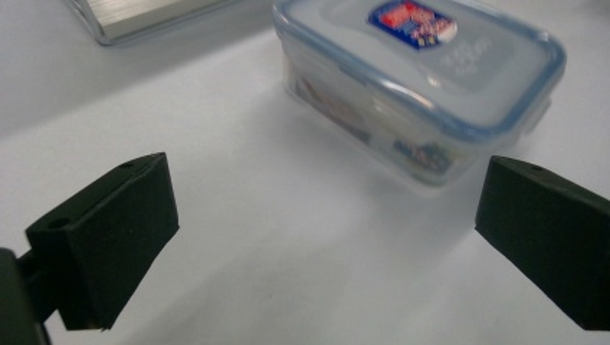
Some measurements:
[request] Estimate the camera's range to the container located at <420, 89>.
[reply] 12.9 centimetres
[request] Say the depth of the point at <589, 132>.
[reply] 19.1 centimetres
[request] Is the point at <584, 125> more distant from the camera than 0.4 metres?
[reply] no
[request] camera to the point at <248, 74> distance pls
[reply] 19.9 centimetres
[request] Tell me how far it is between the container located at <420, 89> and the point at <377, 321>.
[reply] 9.5 centimetres
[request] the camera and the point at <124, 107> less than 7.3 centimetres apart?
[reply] no
